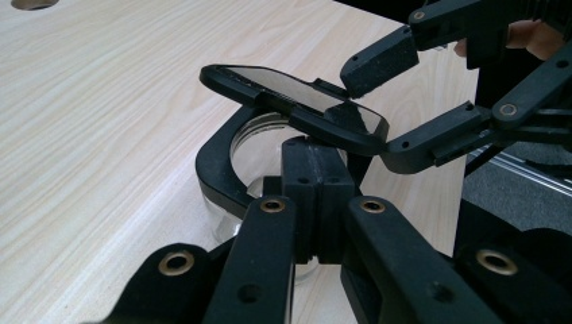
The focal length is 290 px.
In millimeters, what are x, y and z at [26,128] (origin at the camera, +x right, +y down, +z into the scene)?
(-211, -27, 237)

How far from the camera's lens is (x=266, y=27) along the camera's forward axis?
37.2 cm

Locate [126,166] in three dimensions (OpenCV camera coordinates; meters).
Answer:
(-0.123, 0.004, 0.225)

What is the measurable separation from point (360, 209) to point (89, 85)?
299 millimetres

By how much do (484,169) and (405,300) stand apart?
50.14 inches

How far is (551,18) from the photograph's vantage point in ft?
0.429

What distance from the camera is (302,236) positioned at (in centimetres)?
8.3

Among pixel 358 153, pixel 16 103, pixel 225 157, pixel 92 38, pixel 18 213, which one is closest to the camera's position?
pixel 358 153

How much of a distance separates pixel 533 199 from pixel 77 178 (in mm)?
1316

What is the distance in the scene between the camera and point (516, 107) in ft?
0.348

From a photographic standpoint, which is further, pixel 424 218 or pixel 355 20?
pixel 355 20

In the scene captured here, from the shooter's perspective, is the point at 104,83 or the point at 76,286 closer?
the point at 76,286

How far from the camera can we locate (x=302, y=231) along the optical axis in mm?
83

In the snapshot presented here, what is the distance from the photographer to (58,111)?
251 millimetres

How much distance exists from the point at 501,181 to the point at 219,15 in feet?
3.743

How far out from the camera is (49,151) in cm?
22.6

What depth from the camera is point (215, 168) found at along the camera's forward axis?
0.132 m
